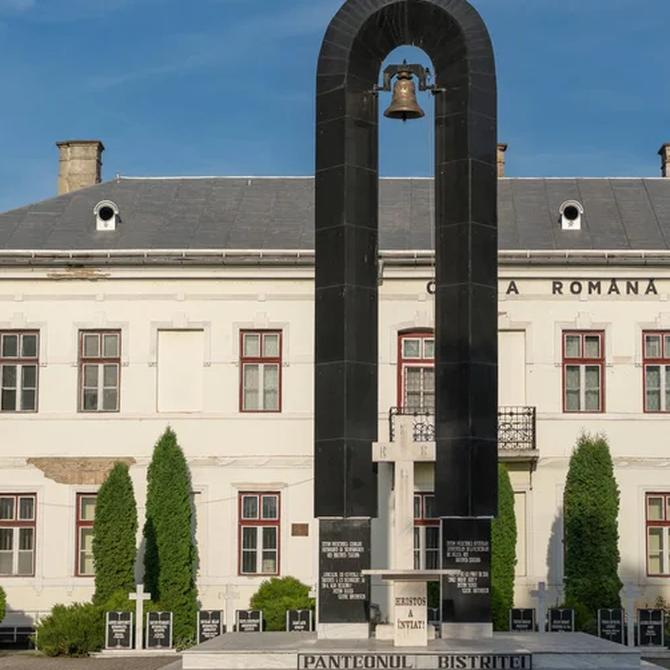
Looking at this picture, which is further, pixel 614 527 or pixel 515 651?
pixel 614 527

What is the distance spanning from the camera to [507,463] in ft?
92.2

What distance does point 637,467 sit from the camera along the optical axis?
2825 centimetres

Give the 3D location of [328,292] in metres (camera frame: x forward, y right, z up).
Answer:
(18.47, -0.07, 0.52)

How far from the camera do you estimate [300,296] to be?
2879cm

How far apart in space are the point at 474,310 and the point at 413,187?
13884 mm

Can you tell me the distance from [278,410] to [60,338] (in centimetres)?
440

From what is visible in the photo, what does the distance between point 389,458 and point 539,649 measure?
2.87 meters

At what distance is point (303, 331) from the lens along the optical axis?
28.7 metres

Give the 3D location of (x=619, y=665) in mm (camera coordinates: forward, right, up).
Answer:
(16244, 3109, -3604)

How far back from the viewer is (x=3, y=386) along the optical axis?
2884 centimetres

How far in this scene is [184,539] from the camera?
90.3ft

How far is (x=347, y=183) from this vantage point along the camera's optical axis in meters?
18.6

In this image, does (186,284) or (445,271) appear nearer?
(445,271)

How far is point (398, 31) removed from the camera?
1887cm

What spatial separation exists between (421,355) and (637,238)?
490 centimetres

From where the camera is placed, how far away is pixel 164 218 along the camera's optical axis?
100ft

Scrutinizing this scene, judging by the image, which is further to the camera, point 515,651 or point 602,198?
point 602,198

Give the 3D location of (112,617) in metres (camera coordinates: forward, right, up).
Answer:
(24.56, -3.64, -4.63)

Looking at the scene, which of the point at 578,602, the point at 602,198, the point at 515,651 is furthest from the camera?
the point at 602,198

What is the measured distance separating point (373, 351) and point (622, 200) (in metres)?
13.9

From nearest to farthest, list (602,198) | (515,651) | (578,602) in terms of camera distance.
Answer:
1. (515,651)
2. (578,602)
3. (602,198)

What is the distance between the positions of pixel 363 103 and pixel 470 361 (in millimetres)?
3552
